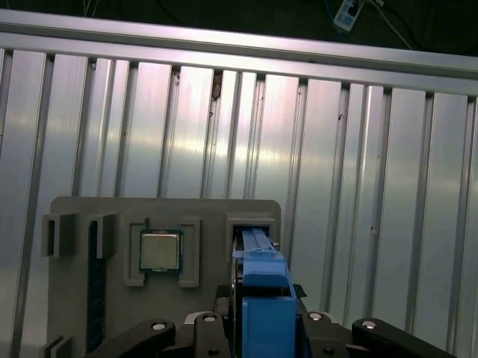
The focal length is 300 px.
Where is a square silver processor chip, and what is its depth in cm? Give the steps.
Location: (160, 246)
Edge pixels: (160, 231), (160, 271)
Size in the image = 271 - 231 = 40 px
Actual size: about 3.4 cm
Depth = focal length * actual size / size in the image = 300 * 3.4 / 40 = 25.5 cm
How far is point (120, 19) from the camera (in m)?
1.135
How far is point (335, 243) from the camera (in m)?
0.273
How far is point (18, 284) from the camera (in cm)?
27.0
